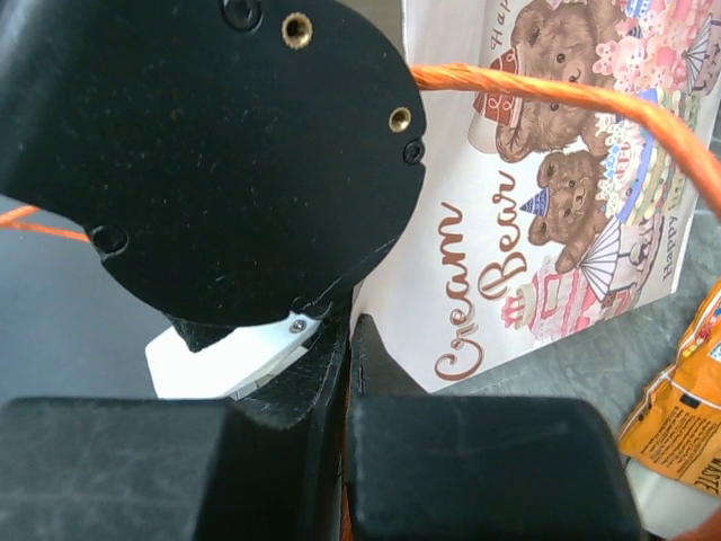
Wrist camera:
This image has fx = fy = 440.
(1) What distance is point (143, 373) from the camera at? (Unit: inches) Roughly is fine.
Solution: 19 in.
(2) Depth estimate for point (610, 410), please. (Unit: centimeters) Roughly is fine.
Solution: 40 cm.
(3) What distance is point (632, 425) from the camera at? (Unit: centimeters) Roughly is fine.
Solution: 37 cm.
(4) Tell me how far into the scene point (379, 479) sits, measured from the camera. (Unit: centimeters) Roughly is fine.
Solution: 3 cm.
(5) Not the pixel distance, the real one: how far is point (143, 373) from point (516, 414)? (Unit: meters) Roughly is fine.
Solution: 0.54 m.
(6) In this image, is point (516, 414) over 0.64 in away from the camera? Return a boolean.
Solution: True
